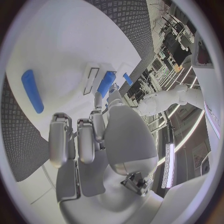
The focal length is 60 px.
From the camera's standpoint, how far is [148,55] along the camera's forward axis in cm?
28.1

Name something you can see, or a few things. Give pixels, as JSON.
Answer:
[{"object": "board", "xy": [55, 42]}]

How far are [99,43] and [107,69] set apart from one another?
50mm

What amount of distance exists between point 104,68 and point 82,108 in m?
0.122

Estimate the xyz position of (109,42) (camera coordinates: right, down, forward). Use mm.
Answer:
(0, -95, 82)

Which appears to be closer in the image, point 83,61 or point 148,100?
point 83,61

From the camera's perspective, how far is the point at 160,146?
1.671 meters

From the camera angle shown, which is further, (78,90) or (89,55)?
(78,90)

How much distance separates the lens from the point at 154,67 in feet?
5.886

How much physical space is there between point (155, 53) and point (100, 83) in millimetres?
2700

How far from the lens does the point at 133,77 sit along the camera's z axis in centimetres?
39.9

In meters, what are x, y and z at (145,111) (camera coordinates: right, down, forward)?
(0.193, 0.000, 0.316)

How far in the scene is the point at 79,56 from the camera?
0.068 metres

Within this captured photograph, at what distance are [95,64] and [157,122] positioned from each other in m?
2.964

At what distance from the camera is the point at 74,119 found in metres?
0.191

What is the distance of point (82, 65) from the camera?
3.30 inches

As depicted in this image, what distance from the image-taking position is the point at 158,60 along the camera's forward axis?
1.604 metres

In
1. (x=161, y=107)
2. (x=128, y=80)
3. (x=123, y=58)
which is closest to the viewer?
(x=123, y=58)
